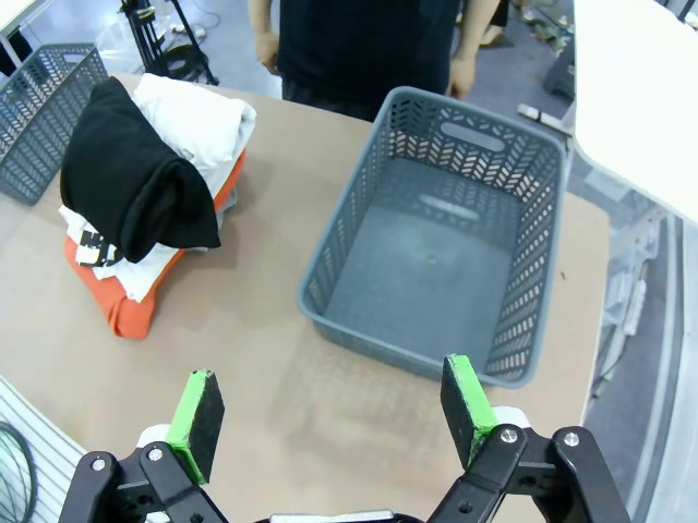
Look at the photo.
Operator: How much distance separates the camera from the surface at <389, 87>?
Robot: The depth is 71.2 centimeters.
Operator: Distance of the surface at <242, 136> from the lens?
Robot: I'd say 39.7 centimeters.
Operator: How far off is the surface at <339, 356> from whoever took this picture?
Robot: Roughly 44.9 centimeters from the viewpoint.
Operator: dist the surface at <388, 89> to the surface at <242, 136>?
Robot: That's roughly 42.6 centimeters.
Operator: How far is the surface at <197, 168> from me, looking through this camera?
Robot: Approximately 40.1 centimeters.
Operator: I want to know how far the surface at <309, 384> is from the camera.
Robot: I'd say 43.6 centimeters.
Operator: distance from camera to the surface at <388, 89>?
Robot: 71.5 centimeters from the camera.
